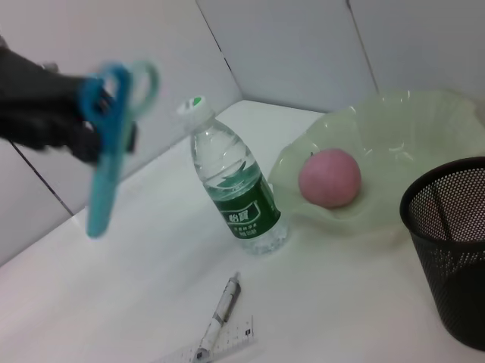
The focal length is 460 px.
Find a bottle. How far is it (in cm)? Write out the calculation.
Pixel: (229, 174)
Endpoints: (189, 99), (271, 251)
Apparent span = √((271 - 189)² + (251 - 99)²) = 173 px
Physical span ≈ 18.3 cm
Depth = focal length × physical span / apparent span = 460 × 18.3 / 173 = 48.7 cm
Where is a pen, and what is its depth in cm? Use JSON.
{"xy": [231, 293], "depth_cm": 45.8}
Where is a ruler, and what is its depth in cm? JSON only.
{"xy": [236, 334], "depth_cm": 42.2}
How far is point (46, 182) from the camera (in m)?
0.809
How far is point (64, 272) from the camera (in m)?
0.670
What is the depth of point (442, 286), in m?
0.297
